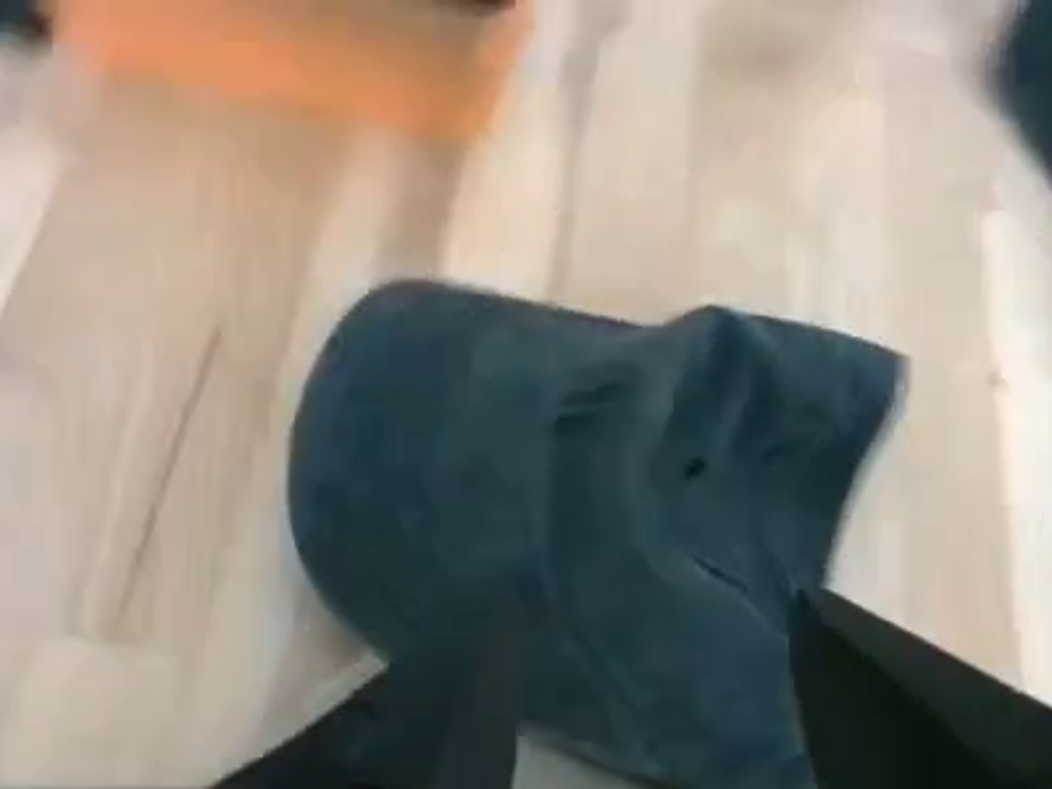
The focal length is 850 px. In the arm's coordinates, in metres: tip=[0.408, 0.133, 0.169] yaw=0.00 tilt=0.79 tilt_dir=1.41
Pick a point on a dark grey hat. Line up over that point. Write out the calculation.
Dark grey hat: pixel (585, 550)
Going straight down, the gripper lands at: (505, 759)
Gap right in the picture ≈ 0.017 m
Gap up in the picture ≈ 0.054 m
Picture right, in the arm's axes = (cos(yaw), sin(yaw)) = (cos(0.00), sin(0.00)) = (1.000, 0.000)
Picture up, in the arm's axes = (-sin(yaw), cos(yaw)) = (0.000, 1.000)
Move = gap right × picture right + gap up × picture up = 0.017 × (1.000, 0.000) + 0.054 × (0.000, 1.000) = (0.017, 0.054) m
Goal = tip + move = (0.408, 0.133) + (0.017, 0.054) = (0.425, 0.187) m
Distance to move = √(0.017² + 0.054²) = 0.057 m
Already lined up (within 0.02 m)? 0.057 ≥ 0.02, so no
